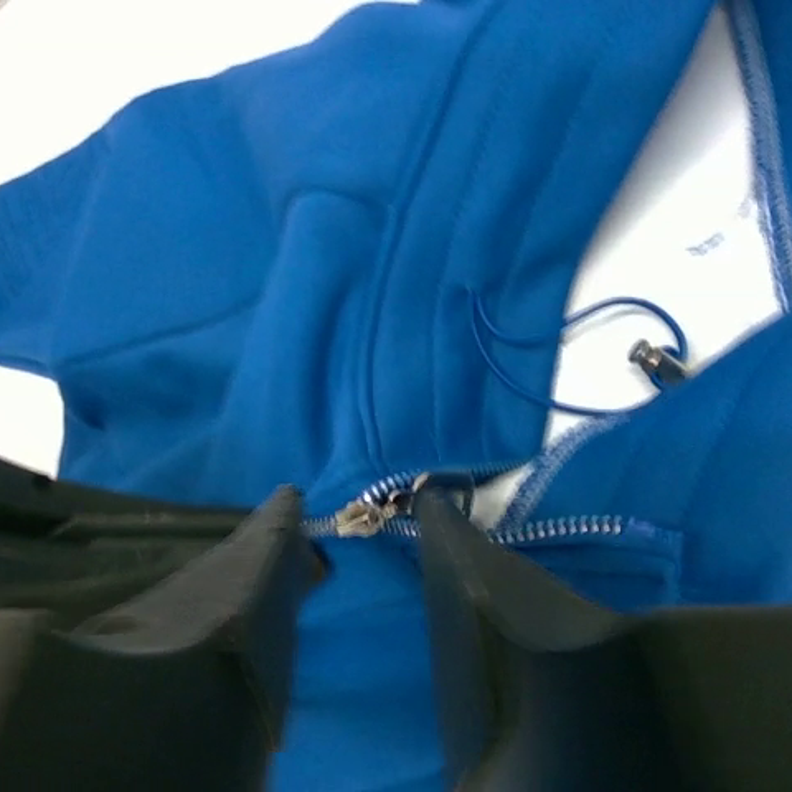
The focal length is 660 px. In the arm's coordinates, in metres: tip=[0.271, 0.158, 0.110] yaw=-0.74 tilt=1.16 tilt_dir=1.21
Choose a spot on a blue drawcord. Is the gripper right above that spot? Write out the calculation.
Blue drawcord: at (627, 302)
Spot straight below the gripper: (524, 506)
Offset right in the image ≈ 0.031 m
Offset up in the image ≈ 0.067 m
Image right, in the arm's axes = (cos(yaw), sin(yaw)) = (cos(-0.74), sin(-0.74)) = (0.738, -0.674)
Image up, in the arm's axes = (-sin(yaw), cos(yaw)) = (0.674, 0.738)
Move = offset right × image right + offset up × image up = 0.031 × (0.738, -0.674) + 0.067 × (0.674, 0.738) = (0.068, 0.029) m
New position = tip + move = (0.271, 0.158) + (0.068, 0.029) = (0.339, 0.187) m
Distance to move = √(0.068² + 0.029²) = 0.074 m
Lined up (within 0.02 m)? 0.074 ≥ 0.02, so no
